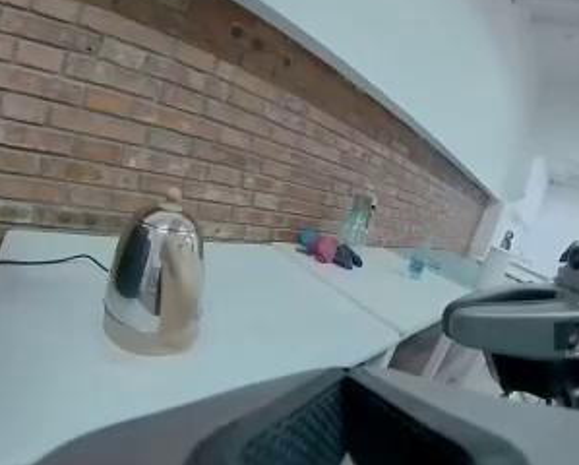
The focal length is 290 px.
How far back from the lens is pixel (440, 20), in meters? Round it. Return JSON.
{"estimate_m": 1.05}
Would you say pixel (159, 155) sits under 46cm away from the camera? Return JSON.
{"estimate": false}
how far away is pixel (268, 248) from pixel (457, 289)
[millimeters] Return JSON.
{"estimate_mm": 885}
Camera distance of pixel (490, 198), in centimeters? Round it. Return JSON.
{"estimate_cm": 274}
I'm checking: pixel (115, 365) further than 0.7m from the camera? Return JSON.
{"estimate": false}
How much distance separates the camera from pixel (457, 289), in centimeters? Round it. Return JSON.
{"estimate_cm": 120}
